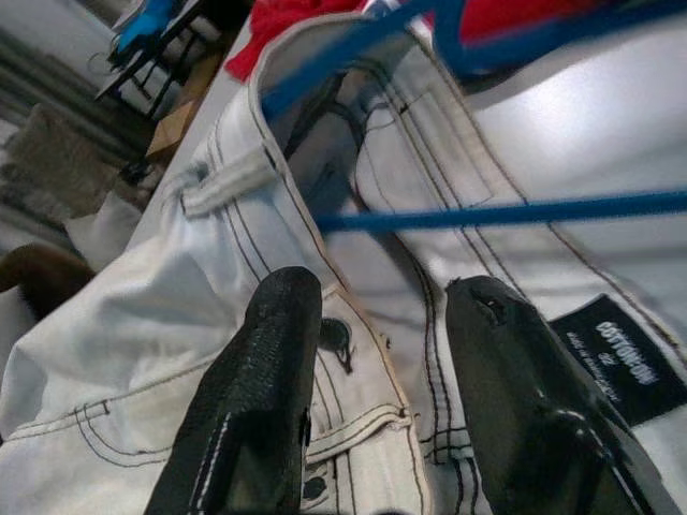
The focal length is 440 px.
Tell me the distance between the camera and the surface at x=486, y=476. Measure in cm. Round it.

8

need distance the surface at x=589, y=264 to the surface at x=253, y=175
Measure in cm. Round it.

12

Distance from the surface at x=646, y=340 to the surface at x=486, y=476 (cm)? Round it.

8

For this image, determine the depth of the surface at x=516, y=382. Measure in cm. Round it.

7

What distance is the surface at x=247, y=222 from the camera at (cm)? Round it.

15

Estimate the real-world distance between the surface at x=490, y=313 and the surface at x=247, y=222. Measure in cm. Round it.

10

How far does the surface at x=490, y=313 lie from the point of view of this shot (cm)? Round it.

8

